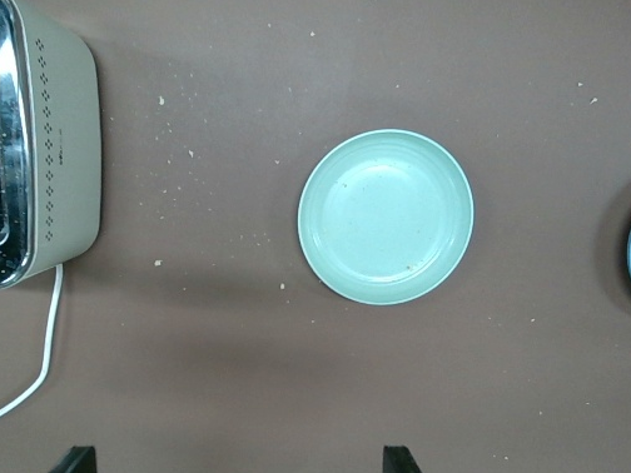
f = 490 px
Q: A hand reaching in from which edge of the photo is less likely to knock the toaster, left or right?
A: right
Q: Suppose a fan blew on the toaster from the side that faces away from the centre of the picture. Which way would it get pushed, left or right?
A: right
